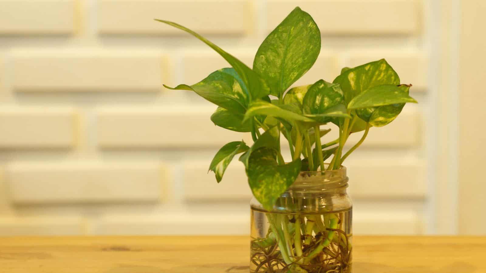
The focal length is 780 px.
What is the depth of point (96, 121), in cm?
110.8
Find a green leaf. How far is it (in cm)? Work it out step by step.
Position in the image: (236, 63)
Edges: (155, 19), (268, 93)
Apparent size = √((268 − 155)² + (93 − 19)²) = 135 px
Real size ≈ 9.1 cm
Distance from the camera = focal length × real size / apparent size = 780 × 9.1 / 135 = 52.6 cm
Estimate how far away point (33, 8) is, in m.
1.099
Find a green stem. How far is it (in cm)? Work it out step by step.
Position in the image: (341, 143)
Edges: (336, 169), (347, 118)
Apparent size = √((347 − 336)² + (169 − 118)²) = 52 px
Real size ≈ 3.9 cm
Distance from the camera = focal length × real size / apparent size = 780 × 3.9 / 52 = 58.5 cm
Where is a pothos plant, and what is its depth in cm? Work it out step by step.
Position in the image: (293, 108)
Edges: (215, 124), (409, 85)
Apparent size = √((409 − 215)² + (124 − 85)²) = 198 px
Real size ≈ 14.3 cm
Distance from the camera = focal length × real size / apparent size = 780 × 14.3 / 198 = 56.3 cm
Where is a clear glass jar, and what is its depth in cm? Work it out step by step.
Position in the image: (305, 227)
Edges: (251, 272), (347, 186)
Apparent size = √((347 − 251)² + (272 − 186)²) = 129 px
Real size ≈ 9.3 cm
Distance from the camera = focal length × real size / apparent size = 780 × 9.3 / 129 = 56.2 cm
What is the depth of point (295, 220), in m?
0.560
